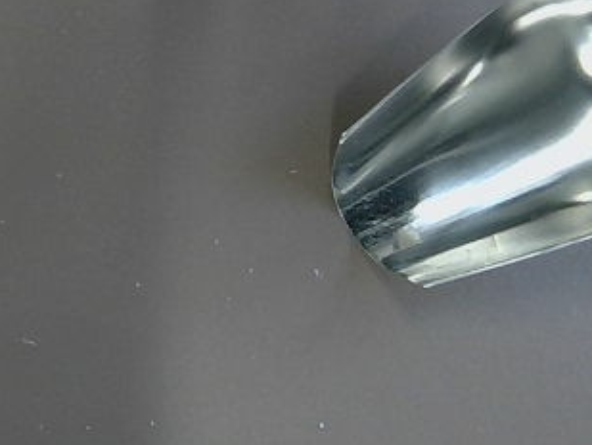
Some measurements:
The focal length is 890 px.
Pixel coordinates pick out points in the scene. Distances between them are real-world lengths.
| distance from the point at [500, 269] to the point at [493, 112] | 0.068 m |
| camera range to the metal scoop located at [535, 150] | 0.358 m |
| sensor-to-point at [493, 112] distance | 0.356 m |
| the point at [347, 353] range from camera | 0.377 m |
